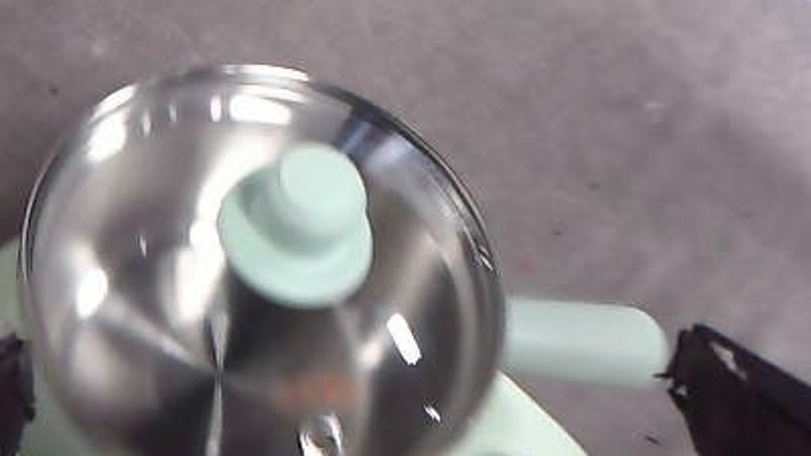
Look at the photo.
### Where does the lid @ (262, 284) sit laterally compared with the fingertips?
left by 1.1 inches

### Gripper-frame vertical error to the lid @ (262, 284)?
down by 2.5 inches

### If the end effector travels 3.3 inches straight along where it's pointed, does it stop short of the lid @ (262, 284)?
yep

